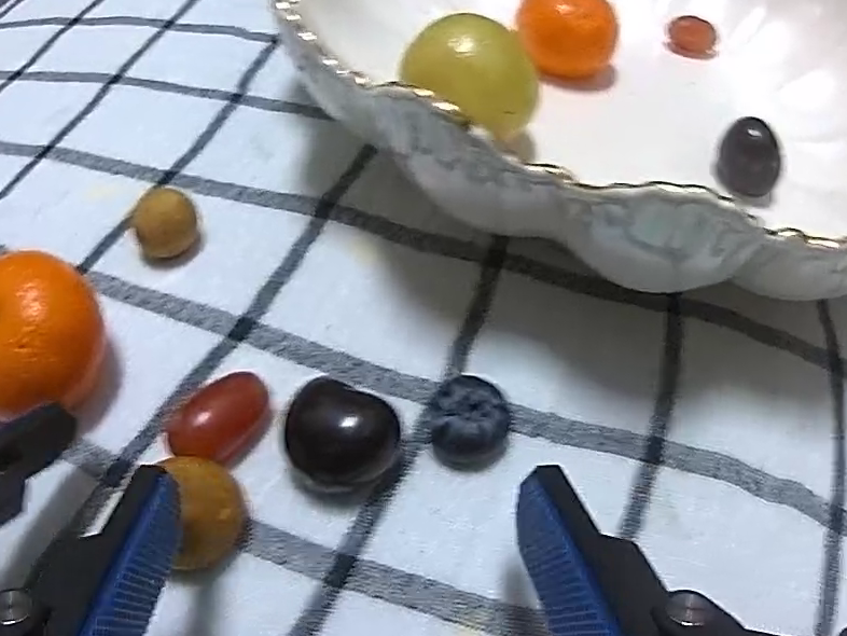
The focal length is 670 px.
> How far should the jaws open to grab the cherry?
2.7cm.
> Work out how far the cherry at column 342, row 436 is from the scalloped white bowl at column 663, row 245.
8.5cm.
